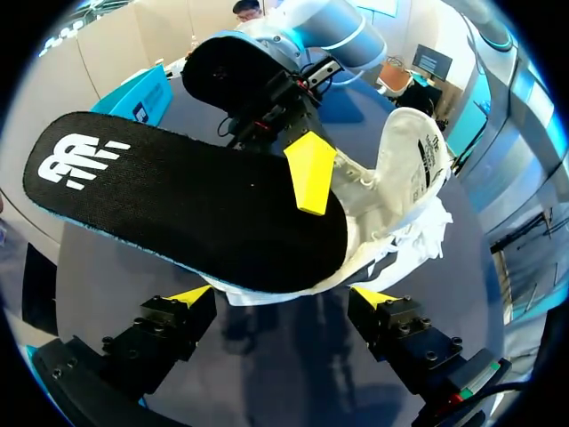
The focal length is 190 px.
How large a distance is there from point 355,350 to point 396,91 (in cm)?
189.6

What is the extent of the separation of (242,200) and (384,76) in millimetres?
1837

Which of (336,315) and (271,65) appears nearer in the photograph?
(271,65)

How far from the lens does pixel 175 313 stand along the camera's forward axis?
0.062m

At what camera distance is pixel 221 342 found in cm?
16.5

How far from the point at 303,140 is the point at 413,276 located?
219mm

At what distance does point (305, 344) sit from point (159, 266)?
8.04 inches

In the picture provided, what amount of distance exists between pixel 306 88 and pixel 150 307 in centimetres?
16.2

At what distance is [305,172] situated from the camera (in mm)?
90

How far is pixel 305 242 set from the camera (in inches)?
3.94

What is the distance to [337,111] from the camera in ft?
1.167

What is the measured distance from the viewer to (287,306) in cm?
18.6

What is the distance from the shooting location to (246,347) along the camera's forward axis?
164 millimetres

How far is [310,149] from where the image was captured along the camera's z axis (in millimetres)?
90

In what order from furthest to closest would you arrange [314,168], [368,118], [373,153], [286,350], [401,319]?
1. [368,118]
2. [373,153]
3. [286,350]
4. [314,168]
5. [401,319]

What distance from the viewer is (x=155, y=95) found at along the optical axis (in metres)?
0.336

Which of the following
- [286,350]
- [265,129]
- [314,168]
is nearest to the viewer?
[314,168]

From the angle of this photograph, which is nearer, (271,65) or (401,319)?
(401,319)

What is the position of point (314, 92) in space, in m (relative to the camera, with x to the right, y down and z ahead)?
(0.024, -0.097, 0.121)

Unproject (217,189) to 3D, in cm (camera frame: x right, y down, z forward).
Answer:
(-2.9, -1.3, 7.8)

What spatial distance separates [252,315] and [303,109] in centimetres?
19.4

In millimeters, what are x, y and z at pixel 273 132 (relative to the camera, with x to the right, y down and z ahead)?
(-8, -68, 137)

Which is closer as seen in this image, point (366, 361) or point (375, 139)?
point (366, 361)
